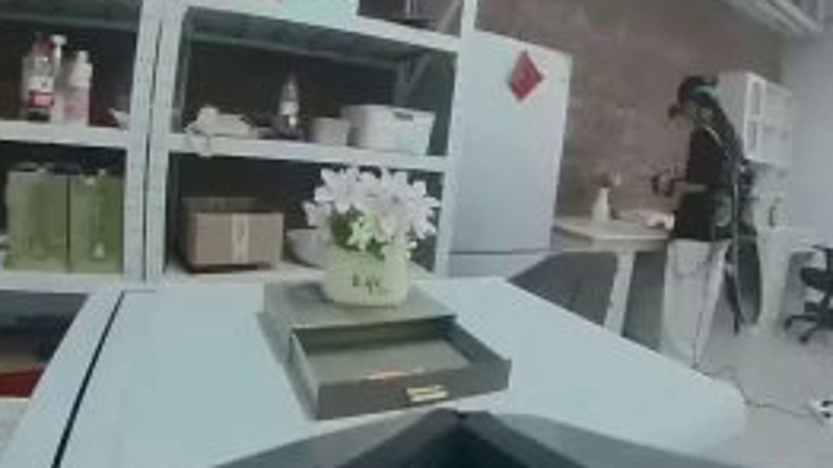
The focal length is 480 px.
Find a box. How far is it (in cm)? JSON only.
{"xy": [227, 234], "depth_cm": 135.7}
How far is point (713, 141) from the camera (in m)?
2.223
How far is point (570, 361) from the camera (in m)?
0.652
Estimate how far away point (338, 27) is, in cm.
145.3
